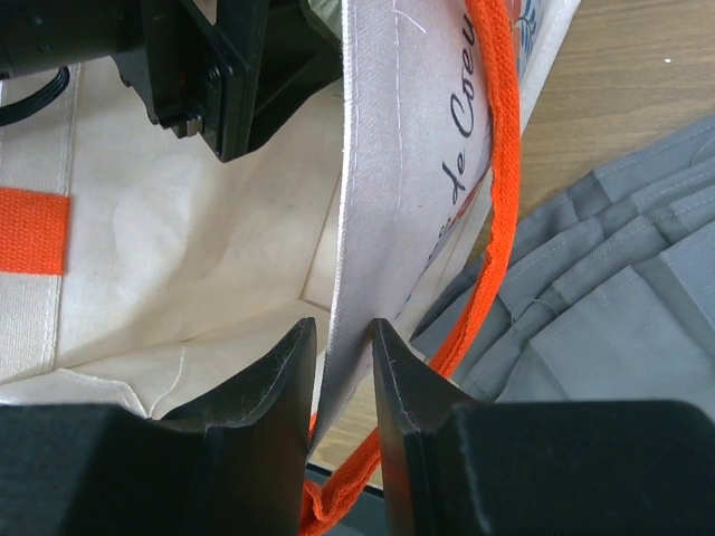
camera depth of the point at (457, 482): 4 centimeters
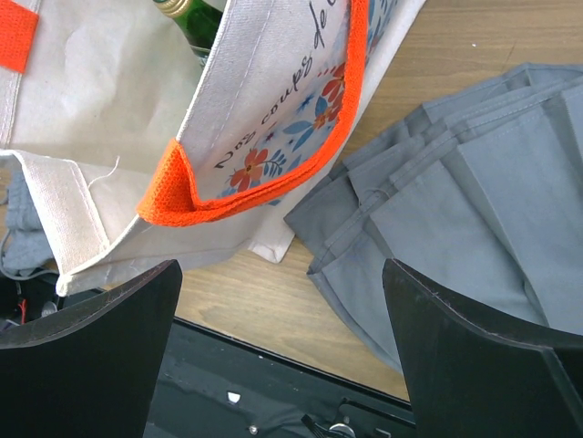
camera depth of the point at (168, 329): 13 centimeters
